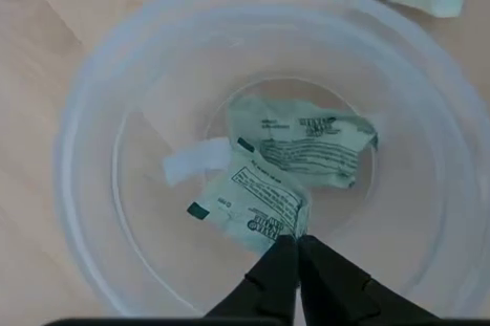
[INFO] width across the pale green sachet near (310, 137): 2.5 cm
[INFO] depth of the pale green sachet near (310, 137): 11.4 cm
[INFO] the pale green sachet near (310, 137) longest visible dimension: 4.6 cm
